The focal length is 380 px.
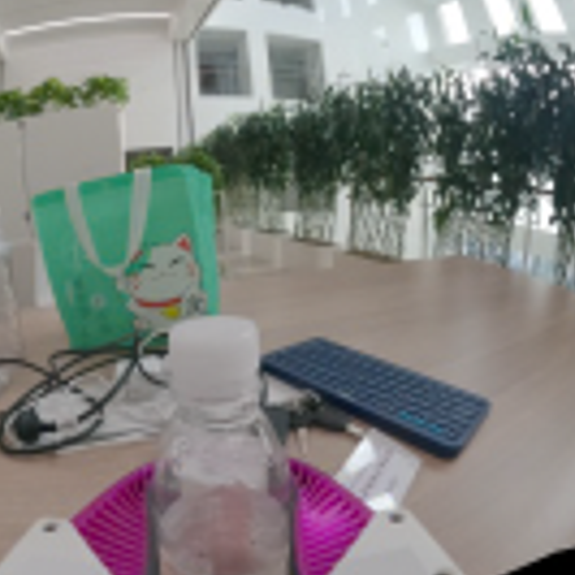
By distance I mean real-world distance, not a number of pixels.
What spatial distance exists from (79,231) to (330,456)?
0.428 m

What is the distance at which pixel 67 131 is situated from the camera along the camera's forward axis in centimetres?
228.0

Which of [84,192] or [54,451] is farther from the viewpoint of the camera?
[84,192]

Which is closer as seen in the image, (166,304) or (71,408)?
(71,408)

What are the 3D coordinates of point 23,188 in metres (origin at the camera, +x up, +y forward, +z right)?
(0.787, 2.212, -1.887)

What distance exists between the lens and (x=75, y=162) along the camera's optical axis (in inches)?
92.87

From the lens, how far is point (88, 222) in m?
0.465

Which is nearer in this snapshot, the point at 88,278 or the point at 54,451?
the point at 54,451

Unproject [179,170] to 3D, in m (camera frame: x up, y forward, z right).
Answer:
(0.161, 0.482, -0.141)

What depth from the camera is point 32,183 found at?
7.346 ft

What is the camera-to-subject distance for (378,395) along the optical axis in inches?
14.10

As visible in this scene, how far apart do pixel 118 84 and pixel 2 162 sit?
108.0 centimetres

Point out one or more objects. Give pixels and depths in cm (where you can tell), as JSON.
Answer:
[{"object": "wooden table", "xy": [516, 399]}, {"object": "clear plastic water bottle", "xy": [218, 486]}, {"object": "dark keyboard", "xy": [378, 391], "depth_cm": 36.7}, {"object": "green tote bag", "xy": [118, 248], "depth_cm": 48.1}]

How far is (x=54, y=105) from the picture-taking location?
225.6 cm

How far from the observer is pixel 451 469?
260 mm

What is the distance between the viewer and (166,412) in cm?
34.1

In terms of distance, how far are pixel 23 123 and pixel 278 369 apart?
9.425 feet

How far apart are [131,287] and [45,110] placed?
274.5 centimetres
